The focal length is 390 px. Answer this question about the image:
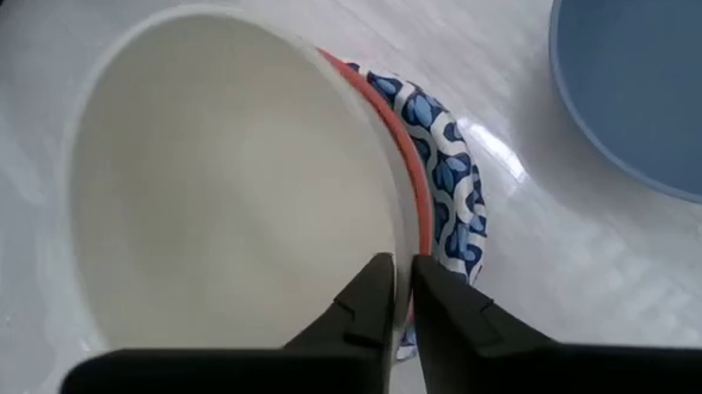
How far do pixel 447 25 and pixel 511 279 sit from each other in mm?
200

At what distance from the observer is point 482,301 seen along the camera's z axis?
7.3 cm

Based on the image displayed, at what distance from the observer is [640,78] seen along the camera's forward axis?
225mm

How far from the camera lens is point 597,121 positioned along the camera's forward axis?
0.725ft

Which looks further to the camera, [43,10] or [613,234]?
[43,10]

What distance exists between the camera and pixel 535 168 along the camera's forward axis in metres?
0.266

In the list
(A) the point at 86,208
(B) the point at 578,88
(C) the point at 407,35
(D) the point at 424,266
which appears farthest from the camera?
(C) the point at 407,35

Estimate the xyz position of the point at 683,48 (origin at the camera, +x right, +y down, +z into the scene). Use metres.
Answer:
(0.196, -0.088, 0.219)

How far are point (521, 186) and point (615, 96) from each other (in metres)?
0.079

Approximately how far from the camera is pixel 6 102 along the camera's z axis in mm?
415

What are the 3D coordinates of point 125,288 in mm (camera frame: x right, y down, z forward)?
(-90, 37, 154)

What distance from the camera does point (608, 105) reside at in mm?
224

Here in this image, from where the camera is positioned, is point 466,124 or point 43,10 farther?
point 43,10

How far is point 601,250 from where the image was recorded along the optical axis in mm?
246

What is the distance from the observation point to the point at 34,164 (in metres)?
0.393

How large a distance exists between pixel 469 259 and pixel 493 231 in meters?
0.098

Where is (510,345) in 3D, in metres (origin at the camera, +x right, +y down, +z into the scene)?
(0.024, 0.022, 0.057)

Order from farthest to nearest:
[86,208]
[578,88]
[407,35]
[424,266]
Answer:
[407,35] → [578,88] → [86,208] → [424,266]

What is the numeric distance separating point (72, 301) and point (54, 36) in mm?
270

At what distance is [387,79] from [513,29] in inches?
5.82

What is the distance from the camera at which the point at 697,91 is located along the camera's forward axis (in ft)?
0.734

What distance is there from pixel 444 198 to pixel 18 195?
0.437m

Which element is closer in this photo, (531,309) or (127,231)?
(127,231)
